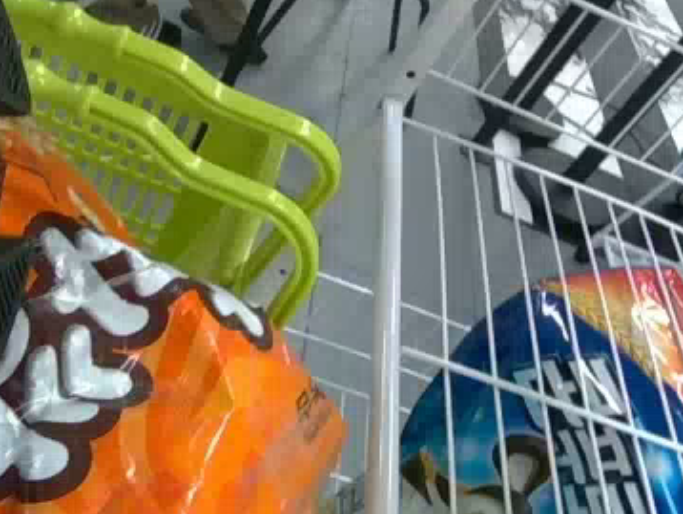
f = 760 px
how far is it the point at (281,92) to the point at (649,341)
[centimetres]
177.9 cm

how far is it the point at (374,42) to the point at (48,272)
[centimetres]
238.4 cm

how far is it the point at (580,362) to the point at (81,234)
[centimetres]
31.1 cm

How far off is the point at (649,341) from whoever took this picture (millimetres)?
433 mm

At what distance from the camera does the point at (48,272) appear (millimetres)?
193 mm

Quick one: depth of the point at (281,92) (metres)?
2.102 m

